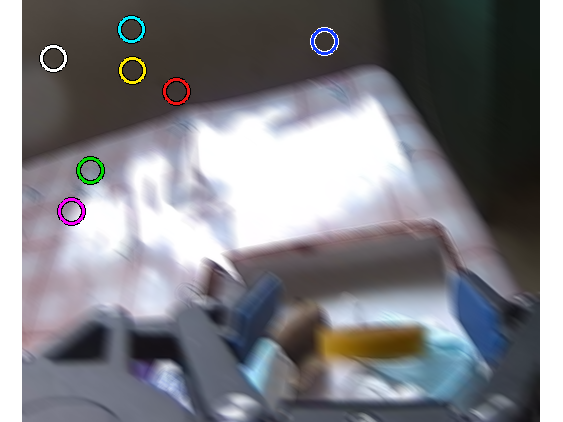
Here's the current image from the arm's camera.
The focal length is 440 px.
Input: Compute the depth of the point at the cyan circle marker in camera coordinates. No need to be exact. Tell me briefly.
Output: The point at the cyan circle marker sits about 1007 millimeters away.
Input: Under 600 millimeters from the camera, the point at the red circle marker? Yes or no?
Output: no
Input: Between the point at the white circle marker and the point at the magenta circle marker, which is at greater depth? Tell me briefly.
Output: I'd go with the point at the white circle marker.
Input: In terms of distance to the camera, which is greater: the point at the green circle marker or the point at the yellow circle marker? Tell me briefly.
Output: The more distant is the point at the yellow circle marker.
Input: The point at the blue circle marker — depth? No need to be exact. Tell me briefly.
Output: Looks like 1115 millimeters.
